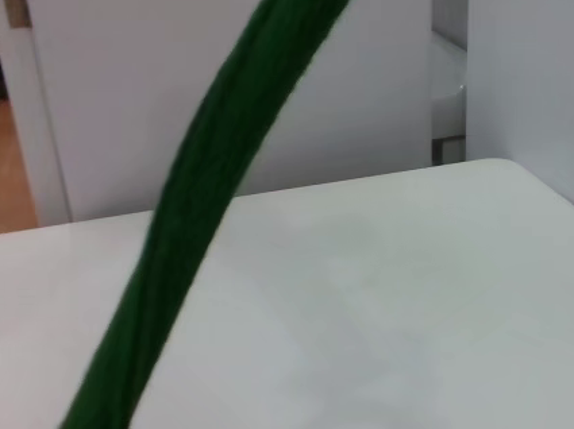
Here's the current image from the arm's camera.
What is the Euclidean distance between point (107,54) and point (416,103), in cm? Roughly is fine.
About 28 centimeters.

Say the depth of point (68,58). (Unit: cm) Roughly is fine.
About 67 centimeters.

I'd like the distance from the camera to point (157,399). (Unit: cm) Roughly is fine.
About 47 centimeters.

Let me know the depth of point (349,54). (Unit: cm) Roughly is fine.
About 72 centimeters.

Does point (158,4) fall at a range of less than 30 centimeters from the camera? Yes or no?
No.

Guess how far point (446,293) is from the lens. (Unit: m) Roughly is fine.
About 0.54 meters.

